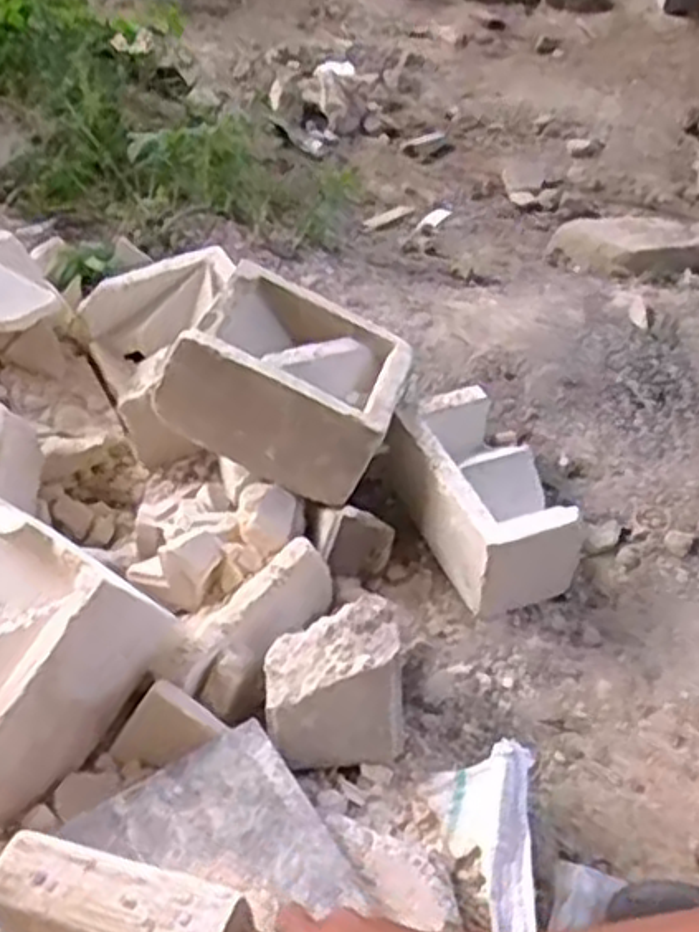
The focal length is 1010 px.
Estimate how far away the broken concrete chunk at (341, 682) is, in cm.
80.9
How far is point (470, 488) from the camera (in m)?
0.92
